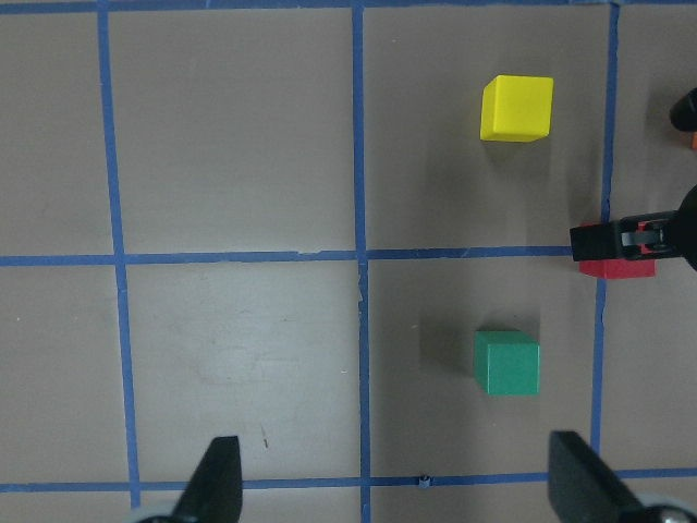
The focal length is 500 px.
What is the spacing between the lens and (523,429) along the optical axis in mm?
522

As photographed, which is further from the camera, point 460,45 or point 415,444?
point 415,444

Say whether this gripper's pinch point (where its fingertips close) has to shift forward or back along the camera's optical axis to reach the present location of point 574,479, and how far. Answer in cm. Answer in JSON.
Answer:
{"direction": "back", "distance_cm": 3.2}

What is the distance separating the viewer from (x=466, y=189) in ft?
1.618

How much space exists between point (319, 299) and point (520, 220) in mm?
212

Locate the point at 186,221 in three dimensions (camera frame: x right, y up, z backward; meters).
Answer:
(-0.161, 0.041, -0.493)

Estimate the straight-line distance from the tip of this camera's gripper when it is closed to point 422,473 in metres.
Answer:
0.404

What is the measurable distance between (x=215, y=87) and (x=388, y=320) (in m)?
0.281

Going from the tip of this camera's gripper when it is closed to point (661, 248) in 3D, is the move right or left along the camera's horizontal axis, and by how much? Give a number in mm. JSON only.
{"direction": "right", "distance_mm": 217}

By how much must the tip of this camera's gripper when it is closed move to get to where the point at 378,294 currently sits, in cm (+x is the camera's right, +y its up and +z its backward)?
(1.5, 2.6, -34.4)

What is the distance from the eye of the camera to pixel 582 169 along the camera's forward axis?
493 mm

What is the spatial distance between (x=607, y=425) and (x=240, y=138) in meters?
0.471

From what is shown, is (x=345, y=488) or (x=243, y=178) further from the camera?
(x=345, y=488)

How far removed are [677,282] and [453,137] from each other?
0.886 ft

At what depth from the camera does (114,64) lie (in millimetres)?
475

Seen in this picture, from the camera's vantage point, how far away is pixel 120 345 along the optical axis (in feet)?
1.662

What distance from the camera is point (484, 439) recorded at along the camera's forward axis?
523 mm

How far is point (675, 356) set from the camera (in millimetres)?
516

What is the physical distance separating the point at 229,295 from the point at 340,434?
0.182 m

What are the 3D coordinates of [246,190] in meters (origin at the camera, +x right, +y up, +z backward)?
(-0.102, 0.071, -0.490)

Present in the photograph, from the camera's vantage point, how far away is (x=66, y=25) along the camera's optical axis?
0.470m

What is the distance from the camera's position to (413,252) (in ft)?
1.639

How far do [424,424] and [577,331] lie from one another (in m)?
0.182

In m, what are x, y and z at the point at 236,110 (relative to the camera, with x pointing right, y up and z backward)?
(-0.109, 0.146, -0.482)
